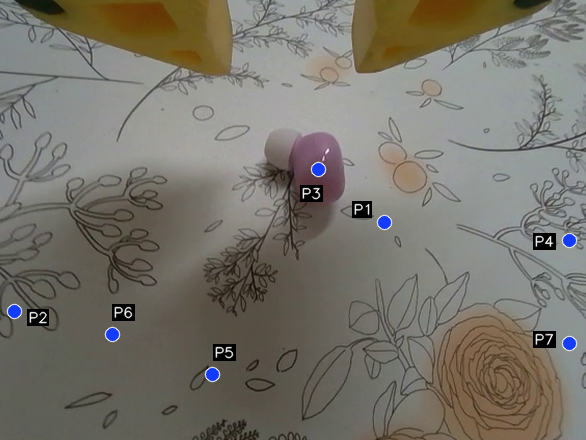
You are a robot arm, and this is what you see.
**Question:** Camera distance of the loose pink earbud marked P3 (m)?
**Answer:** ~0.110 metres

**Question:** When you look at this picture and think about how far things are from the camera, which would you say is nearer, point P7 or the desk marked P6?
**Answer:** the desk marked P6

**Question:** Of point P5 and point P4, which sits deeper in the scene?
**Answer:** point P4

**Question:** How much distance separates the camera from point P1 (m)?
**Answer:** ~0.123 metres

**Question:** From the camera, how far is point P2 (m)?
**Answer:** ~0.093 metres

